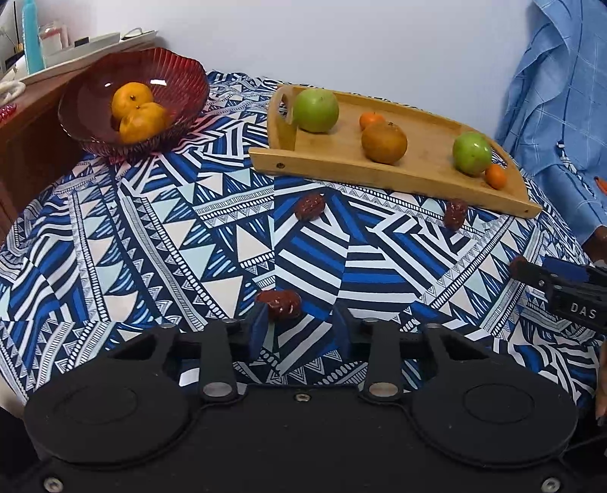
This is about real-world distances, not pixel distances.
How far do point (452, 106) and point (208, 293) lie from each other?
759 millimetres

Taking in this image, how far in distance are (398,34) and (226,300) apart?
2.218 feet

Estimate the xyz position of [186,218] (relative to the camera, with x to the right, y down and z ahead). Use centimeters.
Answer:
(-10.2, -1.8, 23.6)

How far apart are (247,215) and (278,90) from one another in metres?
0.219

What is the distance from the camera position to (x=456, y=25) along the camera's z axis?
1.524ft

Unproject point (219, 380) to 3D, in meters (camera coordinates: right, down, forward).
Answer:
(-0.021, 0.036, 0.064)

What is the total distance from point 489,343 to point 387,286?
0.344 feet

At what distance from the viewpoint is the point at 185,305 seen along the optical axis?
17.4cm

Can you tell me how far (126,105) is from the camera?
11.99 inches

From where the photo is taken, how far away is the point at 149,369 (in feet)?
0.202

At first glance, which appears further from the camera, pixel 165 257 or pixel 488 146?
pixel 488 146

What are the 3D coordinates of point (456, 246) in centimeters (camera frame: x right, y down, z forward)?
(15.1, 0.7, 24.6)

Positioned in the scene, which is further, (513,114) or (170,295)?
(513,114)

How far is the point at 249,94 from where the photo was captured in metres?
0.469

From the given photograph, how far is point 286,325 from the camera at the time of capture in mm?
179

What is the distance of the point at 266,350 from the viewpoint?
0.523 ft

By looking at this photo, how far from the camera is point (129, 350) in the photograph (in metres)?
0.075

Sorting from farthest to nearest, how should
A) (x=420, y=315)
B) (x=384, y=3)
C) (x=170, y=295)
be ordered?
1. (x=384, y=3)
2. (x=420, y=315)
3. (x=170, y=295)

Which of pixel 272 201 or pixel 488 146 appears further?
pixel 488 146

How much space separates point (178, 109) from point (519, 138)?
31.58 inches

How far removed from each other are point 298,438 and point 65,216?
31.8 centimetres

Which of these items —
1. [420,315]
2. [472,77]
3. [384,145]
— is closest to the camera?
[420,315]

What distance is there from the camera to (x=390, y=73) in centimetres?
58.6
